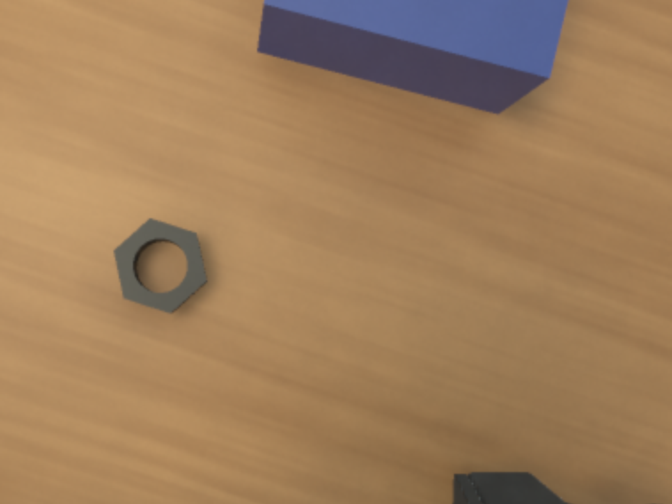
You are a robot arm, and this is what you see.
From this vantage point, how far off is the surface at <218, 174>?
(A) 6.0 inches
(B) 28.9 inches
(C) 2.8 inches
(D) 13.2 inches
(A)

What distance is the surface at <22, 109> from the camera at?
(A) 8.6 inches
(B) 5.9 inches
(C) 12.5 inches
(B)

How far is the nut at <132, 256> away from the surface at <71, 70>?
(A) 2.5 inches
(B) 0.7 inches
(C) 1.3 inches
(C)

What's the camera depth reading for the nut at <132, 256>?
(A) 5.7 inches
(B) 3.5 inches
(A)

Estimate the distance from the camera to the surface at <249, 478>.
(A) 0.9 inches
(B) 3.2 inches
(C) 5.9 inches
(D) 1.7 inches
(C)

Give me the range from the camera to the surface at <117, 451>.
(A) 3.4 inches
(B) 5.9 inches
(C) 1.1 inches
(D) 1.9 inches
(B)

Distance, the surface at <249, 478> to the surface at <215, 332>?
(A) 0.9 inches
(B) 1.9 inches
(A)

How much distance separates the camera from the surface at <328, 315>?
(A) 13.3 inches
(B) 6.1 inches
(B)

